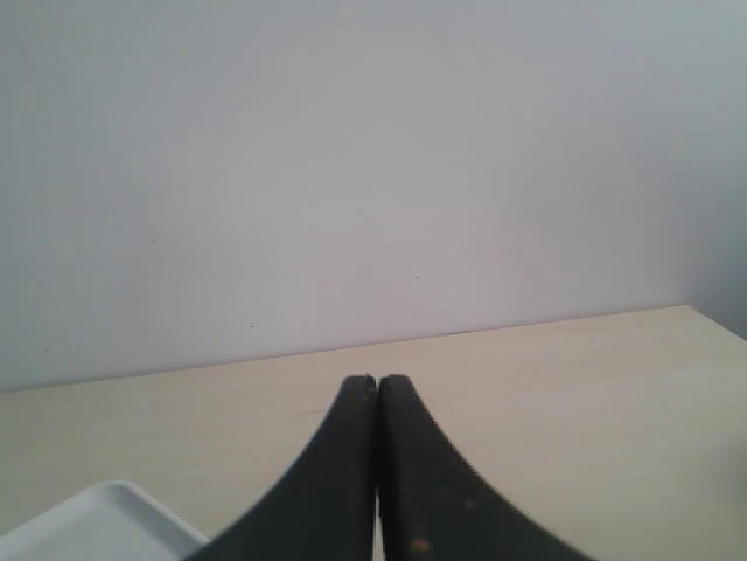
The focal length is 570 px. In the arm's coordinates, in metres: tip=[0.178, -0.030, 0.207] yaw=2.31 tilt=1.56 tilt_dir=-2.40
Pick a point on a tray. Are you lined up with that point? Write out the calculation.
Tray: at (105, 513)
Going straight down, the gripper lands: below the image
Offset right in the image ≈ -0.244 m
Offset up in the image ≈ 0.266 m
Image right, in the arm's axes = (cos(yaw), sin(yaw)) = (cos(2.31), sin(2.31)) = (-0.674, 0.739)
Image up, in the arm's axes = (-sin(yaw), cos(yaw)) = (-0.739, -0.674)
Move = offset right × image right + offset up × image up = -0.244 × (-0.674, 0.739) + 0.266 × (-0.739, -0.674) = (-0.032, -0.360) m
Target = tip + move = (0.178, -0.030) + (-0.032, -0.360) = (0.146, -0.390) m
Distance to move = √((-0.032)² + (-0.360)²) = 0.361 m
Lined up (within 0.02 m)? 0.361 ≥ 0.02, so no
